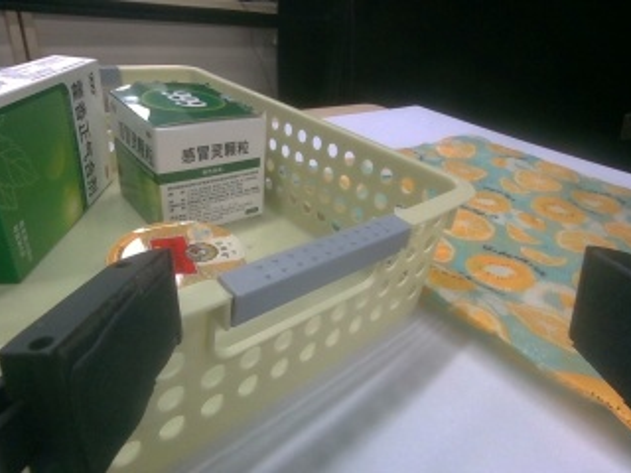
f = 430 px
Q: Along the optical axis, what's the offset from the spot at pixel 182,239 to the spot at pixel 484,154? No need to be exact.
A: 26 cm
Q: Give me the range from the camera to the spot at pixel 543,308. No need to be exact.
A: 26 cm
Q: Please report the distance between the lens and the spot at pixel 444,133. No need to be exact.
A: 60 cm
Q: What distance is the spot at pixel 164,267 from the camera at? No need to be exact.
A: 8 cm
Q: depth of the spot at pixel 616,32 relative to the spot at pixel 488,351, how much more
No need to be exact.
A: 47 cm
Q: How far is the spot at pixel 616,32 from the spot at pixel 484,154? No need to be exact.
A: 44 cm
